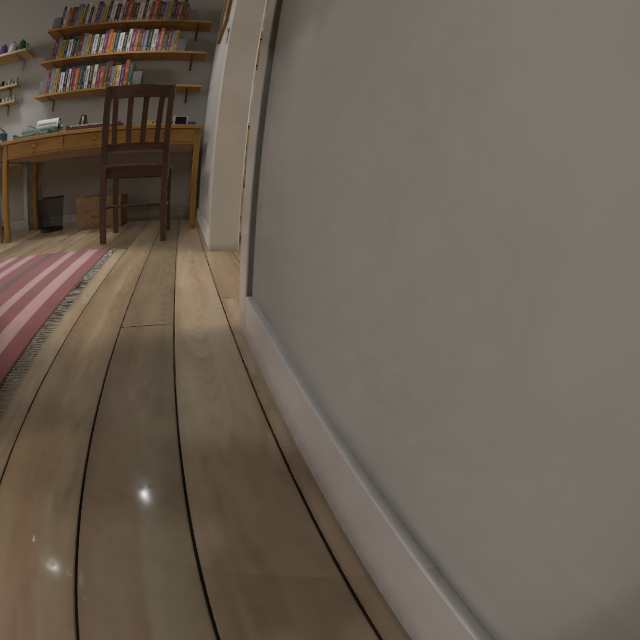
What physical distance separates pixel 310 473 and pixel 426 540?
21.4 cm

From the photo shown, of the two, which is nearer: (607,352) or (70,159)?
(607,352)

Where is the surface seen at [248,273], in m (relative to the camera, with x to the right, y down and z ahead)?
(-0.151, -0.098, 0.674)

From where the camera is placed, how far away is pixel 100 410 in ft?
1.420

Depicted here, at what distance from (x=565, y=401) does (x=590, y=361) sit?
2.3 cm

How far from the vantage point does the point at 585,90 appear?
8.5cm

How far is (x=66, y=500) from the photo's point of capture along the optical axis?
0.270 meters

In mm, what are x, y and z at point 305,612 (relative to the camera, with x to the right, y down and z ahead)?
(-14, 275, 221)

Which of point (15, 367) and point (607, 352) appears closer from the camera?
point (607, 352)

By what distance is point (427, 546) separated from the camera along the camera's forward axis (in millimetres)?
206

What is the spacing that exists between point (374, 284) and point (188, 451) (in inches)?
13.21

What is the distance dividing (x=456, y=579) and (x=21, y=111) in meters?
3.705

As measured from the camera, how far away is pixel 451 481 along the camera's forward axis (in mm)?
189

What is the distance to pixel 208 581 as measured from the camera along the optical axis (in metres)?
0.236

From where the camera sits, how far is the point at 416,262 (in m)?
0.215

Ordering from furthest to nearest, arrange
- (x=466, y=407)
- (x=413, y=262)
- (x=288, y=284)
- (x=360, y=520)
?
(x=288, y=284) → (x=360, y=520) → (x=413, y=262) → (x=466, y=407)

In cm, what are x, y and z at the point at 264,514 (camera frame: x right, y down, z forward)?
(-6.4, 22.4, 32.8)

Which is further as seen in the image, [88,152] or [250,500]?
[88,152]

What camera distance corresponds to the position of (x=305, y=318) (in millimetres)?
413

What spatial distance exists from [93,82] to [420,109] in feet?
9.865

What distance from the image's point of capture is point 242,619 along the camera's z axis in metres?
0.205

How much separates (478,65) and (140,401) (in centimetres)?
59.1

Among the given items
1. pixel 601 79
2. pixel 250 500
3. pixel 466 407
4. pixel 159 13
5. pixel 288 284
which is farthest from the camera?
pixel 159 13
